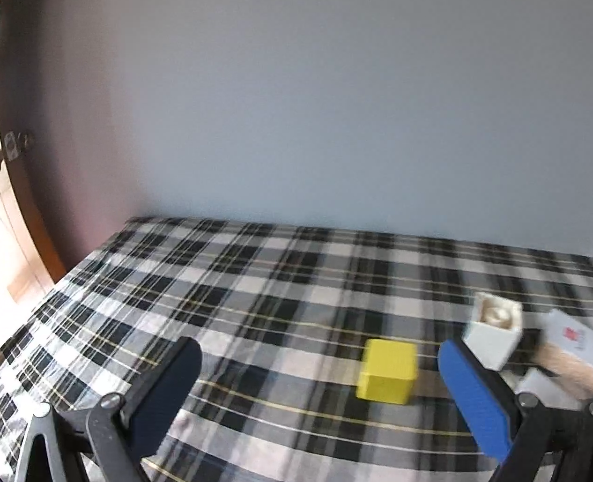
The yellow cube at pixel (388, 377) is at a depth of 5.3 inches.
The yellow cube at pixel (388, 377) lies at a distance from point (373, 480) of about 2.3 inches.
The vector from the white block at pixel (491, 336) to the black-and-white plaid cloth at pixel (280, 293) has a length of 6.6 inches.
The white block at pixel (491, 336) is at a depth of 5.3 inches.
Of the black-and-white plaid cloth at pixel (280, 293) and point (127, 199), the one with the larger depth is point (127, 199).
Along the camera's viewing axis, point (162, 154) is 14.2 inches out.
